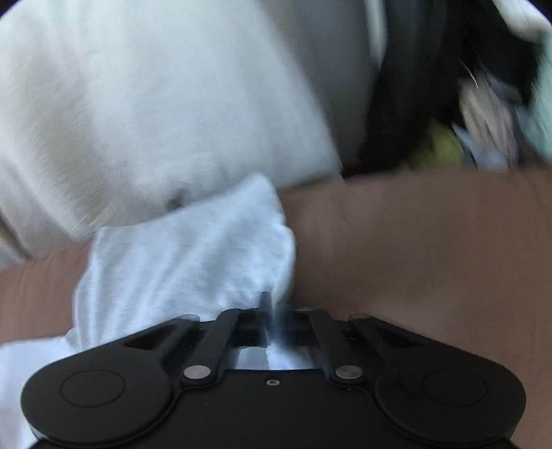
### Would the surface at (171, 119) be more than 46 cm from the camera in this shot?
No.

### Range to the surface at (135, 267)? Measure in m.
About 0.198 m.

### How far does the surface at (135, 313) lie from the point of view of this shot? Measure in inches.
About 6.3 in.

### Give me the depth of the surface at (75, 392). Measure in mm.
About 39 mm.

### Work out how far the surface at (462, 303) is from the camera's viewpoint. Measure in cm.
About 12.9 cm.

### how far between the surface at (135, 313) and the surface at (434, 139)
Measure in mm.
About 563 mm.

